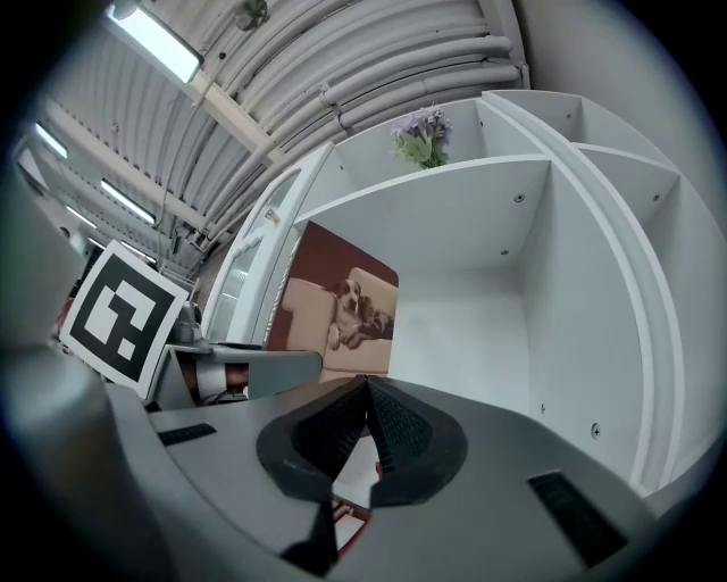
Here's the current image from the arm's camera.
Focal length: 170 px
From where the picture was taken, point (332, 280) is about 19.8 centimeters away.
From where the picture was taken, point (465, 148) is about 33.7 centimeters away.
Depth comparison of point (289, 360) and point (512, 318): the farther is point (512, 318).
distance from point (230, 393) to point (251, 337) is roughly 13.7 centimeters
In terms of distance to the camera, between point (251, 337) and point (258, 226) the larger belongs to point (258, 226).
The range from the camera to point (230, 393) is 8.7 centimeters.
